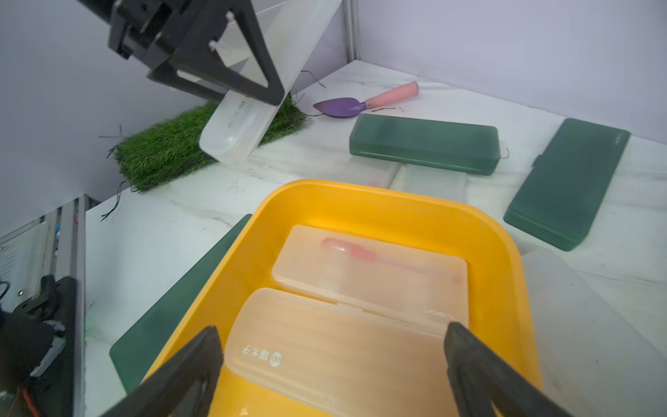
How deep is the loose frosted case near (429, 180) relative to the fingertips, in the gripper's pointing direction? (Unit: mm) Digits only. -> 244
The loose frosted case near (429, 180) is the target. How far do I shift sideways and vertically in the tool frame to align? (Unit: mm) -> right: 137 and down: 30
